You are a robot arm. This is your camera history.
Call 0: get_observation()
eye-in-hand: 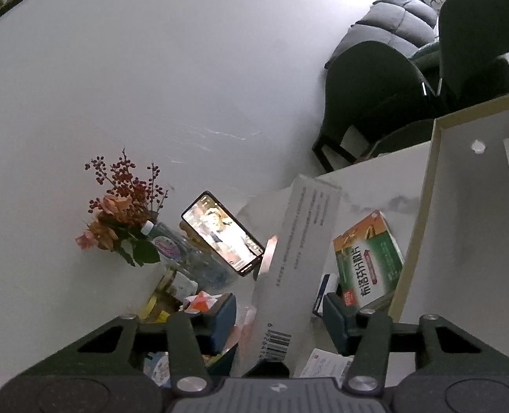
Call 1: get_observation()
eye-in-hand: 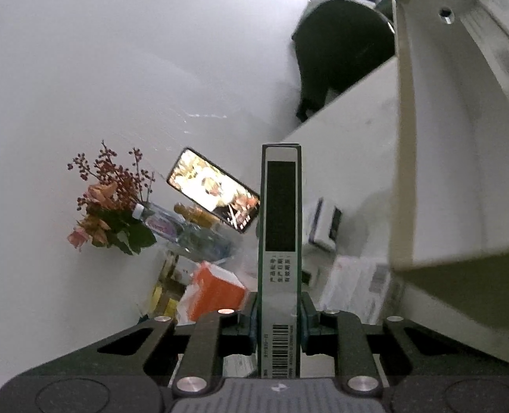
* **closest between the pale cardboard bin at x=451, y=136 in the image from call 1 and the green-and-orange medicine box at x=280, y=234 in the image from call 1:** the green-and-orange medicine box
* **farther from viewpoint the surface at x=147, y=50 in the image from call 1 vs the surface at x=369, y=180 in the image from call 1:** the surface at x=147, y=50 in the image from call 1
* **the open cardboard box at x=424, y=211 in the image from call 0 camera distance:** 21 centimetres
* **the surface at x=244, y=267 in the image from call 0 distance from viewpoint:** 52 centimetres
